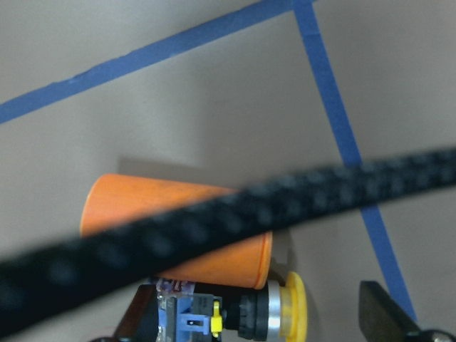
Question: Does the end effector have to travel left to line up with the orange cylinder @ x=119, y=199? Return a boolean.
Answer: True

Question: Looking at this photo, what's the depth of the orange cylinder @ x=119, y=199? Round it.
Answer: I'd say 6 inches.

